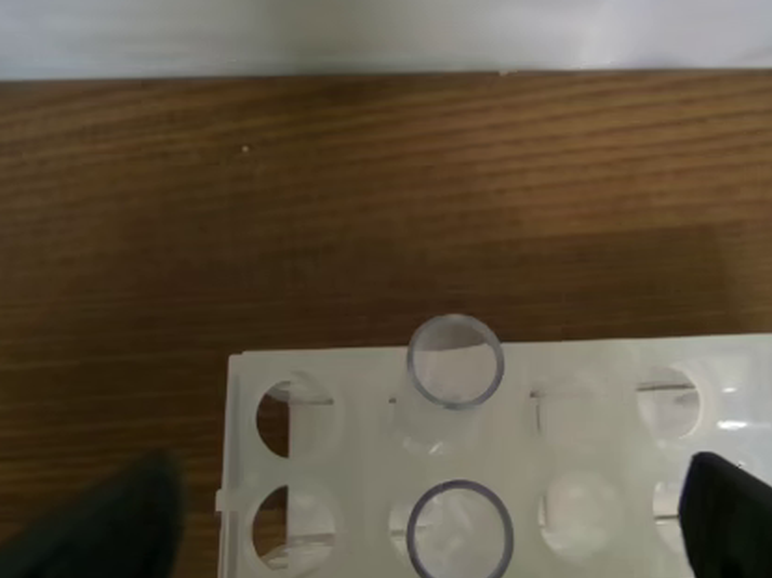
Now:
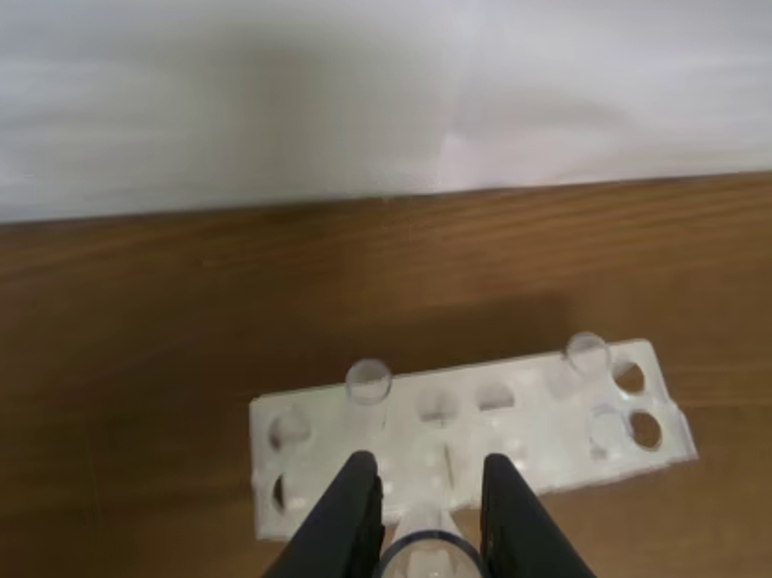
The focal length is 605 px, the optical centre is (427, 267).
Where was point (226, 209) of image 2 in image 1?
[270, 75]
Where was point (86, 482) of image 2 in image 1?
[59, 455]
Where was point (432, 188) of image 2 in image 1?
[572, 62]
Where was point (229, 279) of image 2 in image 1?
[272, 176]
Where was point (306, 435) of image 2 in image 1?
[394, 450]
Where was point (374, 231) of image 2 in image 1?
[482, 118]
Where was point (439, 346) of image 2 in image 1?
[575, 293]
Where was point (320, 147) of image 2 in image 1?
out of view
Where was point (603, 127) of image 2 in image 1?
out of view
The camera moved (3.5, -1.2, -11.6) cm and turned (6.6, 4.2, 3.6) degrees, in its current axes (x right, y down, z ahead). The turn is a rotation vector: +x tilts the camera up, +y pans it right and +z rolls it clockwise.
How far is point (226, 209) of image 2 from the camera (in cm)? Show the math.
Match in image 1: (270, 75)
Lens distortion: small
With the camera's turn undone = (270, 75) rotated by (-6.6, -4.2, -3.6) degrees = (217, 157)
Parallax in y = 157 − 209 = -52 px
Pixels from centre = 157 − 267 = -110 px
Depth = (focal length × move down − pixels from centre × move ahead) / parallax = (605 × (-1.2) − (-110) × (-11.6)) / (-52) = (-726 − 1276) / (-52) = -2002 / (-52) = 38.5 cm
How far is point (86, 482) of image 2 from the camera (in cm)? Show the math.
Match in image 1: (59, 455)
Lens distortion: small
With the camera's turn undone = (59, 455) rotated by (-6.6, -4.2, -3.6) degrees = (-8, 574)
Parallax in x = -8 − 86 = -94 px
Pixels from centre = -8 − 427 = -435 px
Depth = (focal length × move right − pixels from centre × move ahead) / parallax = (605 × 3.5 − (-435) × (-11.6)) / (-94) = (2117.5 − 5046) / (-94) = -2928.5 / (-94) = 31.2 cm
